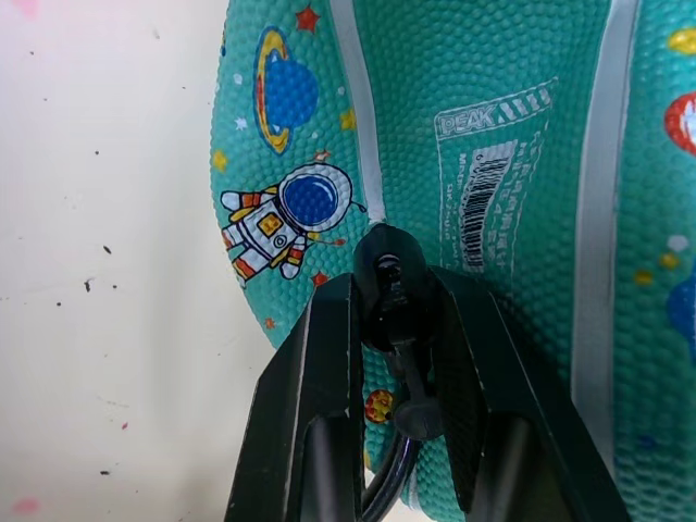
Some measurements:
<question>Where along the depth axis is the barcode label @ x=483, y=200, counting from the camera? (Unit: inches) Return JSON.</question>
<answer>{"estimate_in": 3.9}</answer>
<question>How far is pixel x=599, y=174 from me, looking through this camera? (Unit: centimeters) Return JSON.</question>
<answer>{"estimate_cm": 7.1}</answer>
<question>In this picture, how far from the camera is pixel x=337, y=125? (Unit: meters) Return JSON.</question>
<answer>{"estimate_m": 0.106}</answer>
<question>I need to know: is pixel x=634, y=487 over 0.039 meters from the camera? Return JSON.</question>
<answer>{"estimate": true}</answer>
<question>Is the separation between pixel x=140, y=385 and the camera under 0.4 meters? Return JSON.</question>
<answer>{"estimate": true}</answer>
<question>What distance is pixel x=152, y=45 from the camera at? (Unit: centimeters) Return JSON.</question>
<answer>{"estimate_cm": 14.6}</answer>
